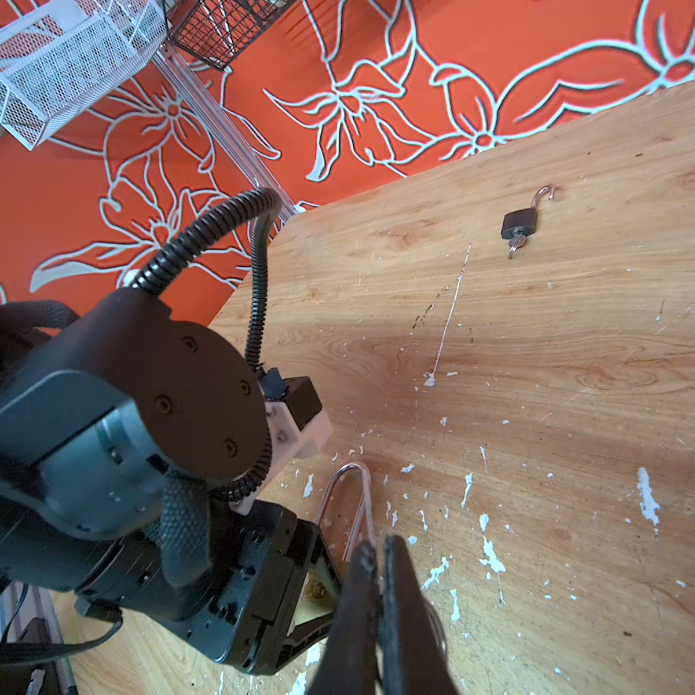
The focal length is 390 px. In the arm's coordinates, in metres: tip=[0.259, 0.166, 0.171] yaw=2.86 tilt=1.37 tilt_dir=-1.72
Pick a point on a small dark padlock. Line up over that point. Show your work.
Small dark padlock: at (519, 222)
Spot straight below the gripper: (563, 681)
Offset right in the image ~ 0.081 m (measured in the arm's xy plane; from this camera angle, the point appears left of the landing spot)
Offset up in the image ~ 0.328 m
Image right, in the arm's axes = (cos(yaw), sin(yaw)) = (cos(2.86), sin(2.86)) = (-0.961, 0.278)
Image up, in the arm's axes = (-sin(yaw), cos(yaw)) = (-0.278, -0.961)
Move = offset right * image right + offset up * image up = 0.081 * (-0.961, 0.278) + 0.328 * (-0.278, -0.961) = (-0.169, -0.293) m
Target = tip + move = (0.259, 0.166) + (-0.169, -0.293) = (0.090, -0.127) m
Length of the move = sqrt((-0.169)**2 + (-0.293)**2) = 0.338 m
Lined up already (within 0.02 m)? 0.338 >= 0.02, so no
